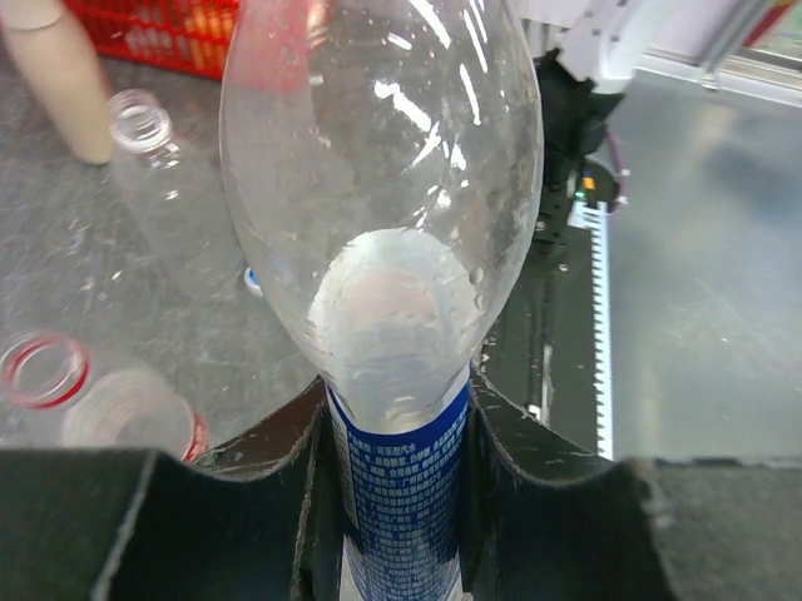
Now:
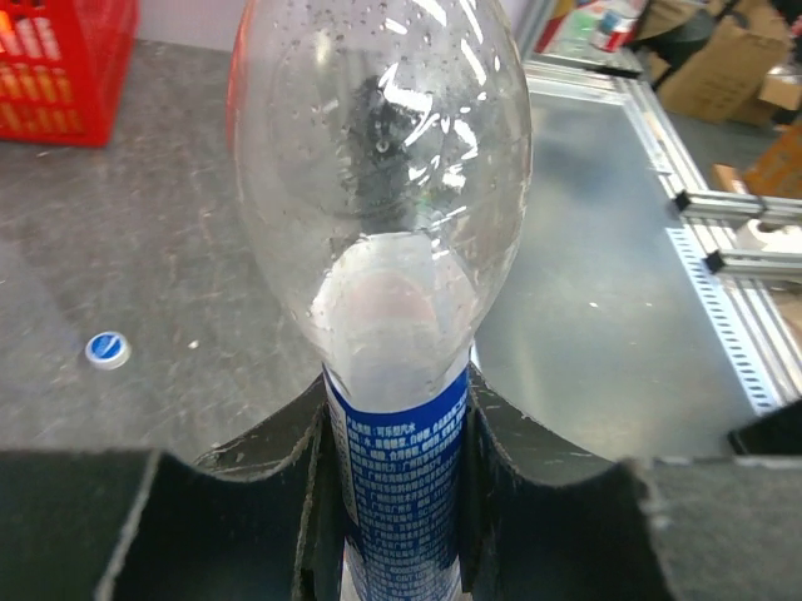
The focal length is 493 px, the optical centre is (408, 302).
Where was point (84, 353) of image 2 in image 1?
[243, 276]
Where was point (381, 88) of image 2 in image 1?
moved
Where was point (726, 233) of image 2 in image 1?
out of view
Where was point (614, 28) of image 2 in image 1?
out of view
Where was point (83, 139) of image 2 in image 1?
hidden
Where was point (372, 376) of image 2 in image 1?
moved
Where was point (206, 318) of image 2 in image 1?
hidden
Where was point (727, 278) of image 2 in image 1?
out of view
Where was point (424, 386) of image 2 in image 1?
moved
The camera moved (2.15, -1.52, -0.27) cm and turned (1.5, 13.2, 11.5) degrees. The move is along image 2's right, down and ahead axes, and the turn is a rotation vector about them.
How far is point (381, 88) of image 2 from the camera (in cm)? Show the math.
Same point in image 1: it moved, so can't triangulate
Depth by eye: about 8.2 cm
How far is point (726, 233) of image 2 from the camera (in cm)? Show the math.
Same point in image 1: out of view, so can't triangulate
Depth by eye: about 74.0 cm
